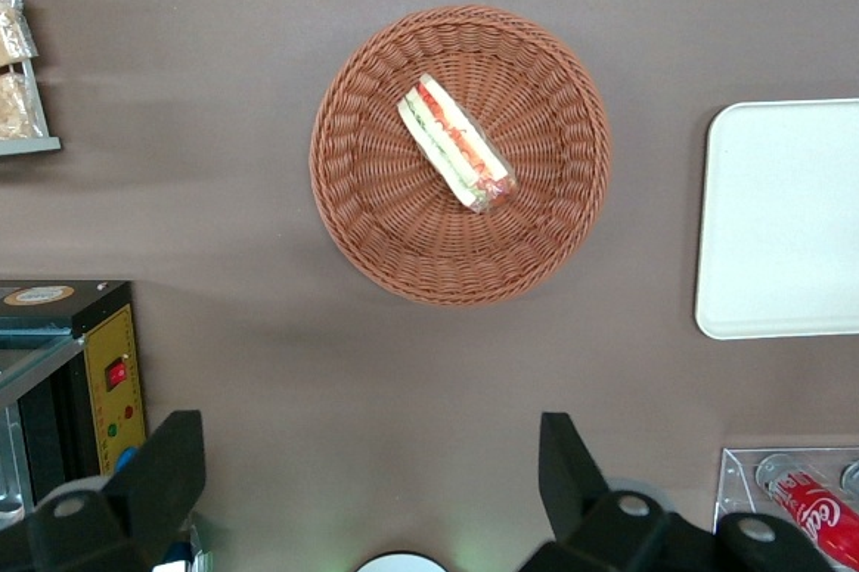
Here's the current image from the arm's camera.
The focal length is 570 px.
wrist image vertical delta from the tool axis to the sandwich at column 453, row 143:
up 0.077 metres
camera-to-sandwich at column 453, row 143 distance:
0.513 metres
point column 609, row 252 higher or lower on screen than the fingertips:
higher
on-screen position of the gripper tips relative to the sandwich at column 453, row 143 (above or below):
below
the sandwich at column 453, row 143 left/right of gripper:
right
